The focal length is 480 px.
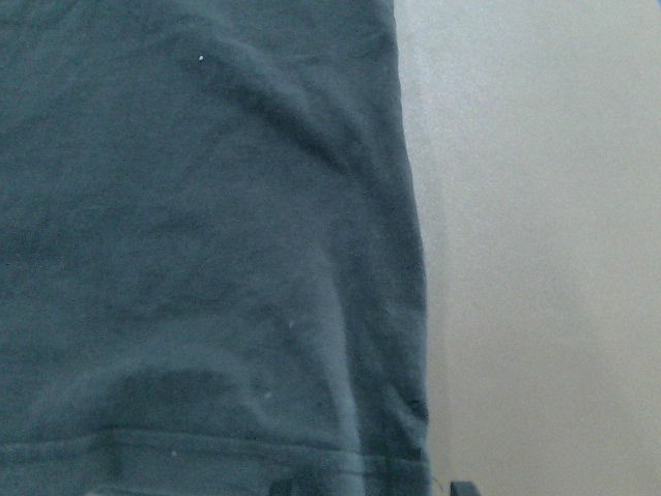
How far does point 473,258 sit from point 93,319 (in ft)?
0.499

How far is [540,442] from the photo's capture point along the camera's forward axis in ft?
0.554

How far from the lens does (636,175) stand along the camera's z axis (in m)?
0.211

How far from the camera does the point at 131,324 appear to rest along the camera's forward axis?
18.3 centimetres

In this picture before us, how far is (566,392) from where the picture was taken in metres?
0.175

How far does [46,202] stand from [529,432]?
213mm

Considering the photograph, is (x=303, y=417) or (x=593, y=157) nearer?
(x=303, y=417)

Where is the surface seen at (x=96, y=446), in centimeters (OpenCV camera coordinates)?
(-8.0, 6.8, 16.4)

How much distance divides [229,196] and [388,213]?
6.8cm

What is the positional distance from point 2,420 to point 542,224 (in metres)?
0.219

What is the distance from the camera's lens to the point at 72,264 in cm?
19.4

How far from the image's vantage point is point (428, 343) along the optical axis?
0.183 meters

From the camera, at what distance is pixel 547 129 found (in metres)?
0.221

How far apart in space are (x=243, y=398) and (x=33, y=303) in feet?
0.306

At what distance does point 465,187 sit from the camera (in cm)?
20.9

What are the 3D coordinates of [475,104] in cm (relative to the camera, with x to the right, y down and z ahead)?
(6.9, -6.9, 22.8)

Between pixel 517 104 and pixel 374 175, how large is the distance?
8.3cm

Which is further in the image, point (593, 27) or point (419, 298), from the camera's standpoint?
point (593, 27)

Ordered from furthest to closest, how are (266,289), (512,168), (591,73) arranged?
(591,73) → (512,168) → (266,289)

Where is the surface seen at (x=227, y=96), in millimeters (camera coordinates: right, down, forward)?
(-49, -71, 226)

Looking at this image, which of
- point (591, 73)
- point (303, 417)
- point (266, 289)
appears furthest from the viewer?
point (591, 73)

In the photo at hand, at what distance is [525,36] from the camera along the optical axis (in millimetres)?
244

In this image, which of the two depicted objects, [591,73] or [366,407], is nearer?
[366,407]
